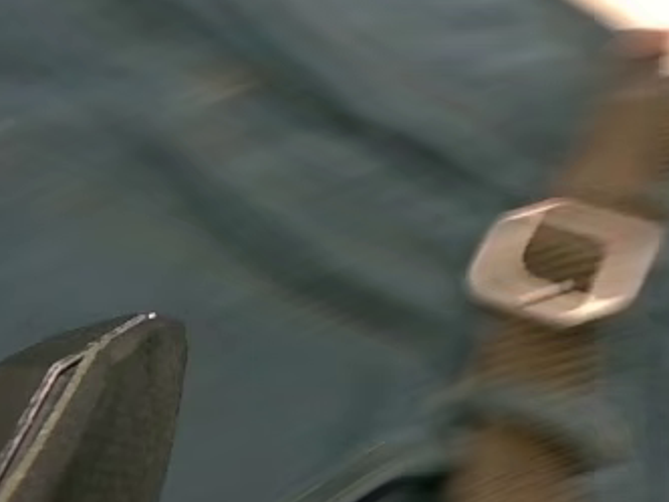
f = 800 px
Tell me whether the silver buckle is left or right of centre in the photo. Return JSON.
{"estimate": "right"}

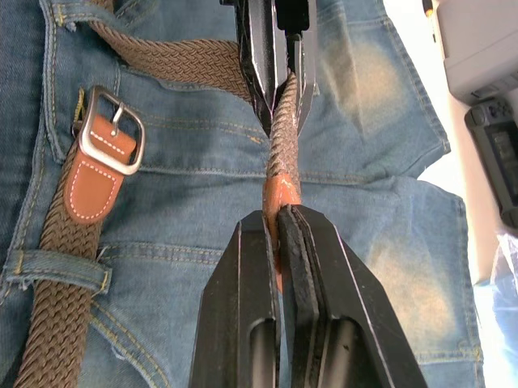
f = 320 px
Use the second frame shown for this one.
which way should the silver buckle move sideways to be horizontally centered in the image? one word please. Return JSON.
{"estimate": "right"}

